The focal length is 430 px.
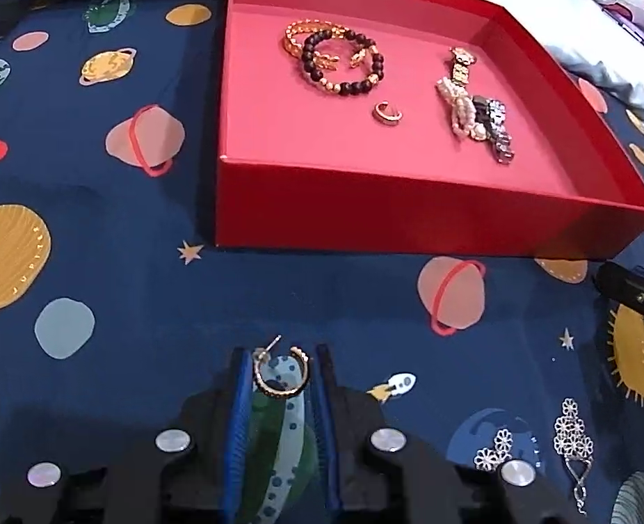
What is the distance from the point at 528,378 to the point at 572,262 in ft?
0.283

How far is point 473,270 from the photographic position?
0.198 metres

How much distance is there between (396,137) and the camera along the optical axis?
0.239 meters

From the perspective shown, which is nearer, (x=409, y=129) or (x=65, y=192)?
(x=65, y=192)

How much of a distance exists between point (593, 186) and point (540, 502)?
10.05 inches

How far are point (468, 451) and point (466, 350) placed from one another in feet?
0.144

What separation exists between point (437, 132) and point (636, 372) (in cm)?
19.1

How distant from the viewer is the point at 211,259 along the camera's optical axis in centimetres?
16.9

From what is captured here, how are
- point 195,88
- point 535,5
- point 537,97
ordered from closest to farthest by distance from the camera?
point 195,88 → point 537,97 → point 535,5

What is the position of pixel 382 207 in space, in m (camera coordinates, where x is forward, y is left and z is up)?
(0.160, -0.023, 0.020)

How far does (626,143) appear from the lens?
34.9cm

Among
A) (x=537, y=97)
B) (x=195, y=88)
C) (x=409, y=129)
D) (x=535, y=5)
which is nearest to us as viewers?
(x=195, y=88)

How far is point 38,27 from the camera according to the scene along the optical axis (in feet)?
0.790

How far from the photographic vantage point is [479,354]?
176 mm

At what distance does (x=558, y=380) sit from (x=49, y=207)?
251 mm

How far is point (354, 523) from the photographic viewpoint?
62mm

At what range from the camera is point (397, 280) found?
18.6 centimetres

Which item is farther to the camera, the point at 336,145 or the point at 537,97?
the point at 537,97

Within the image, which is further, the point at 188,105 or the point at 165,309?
the point at 188,105

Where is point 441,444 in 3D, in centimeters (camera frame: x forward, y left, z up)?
(15.1, -4.7, -7.0)

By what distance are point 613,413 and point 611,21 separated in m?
0.889

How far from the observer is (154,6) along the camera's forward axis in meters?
0.276

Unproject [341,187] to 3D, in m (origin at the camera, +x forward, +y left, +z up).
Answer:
(0.147, -0.007, 0.026)
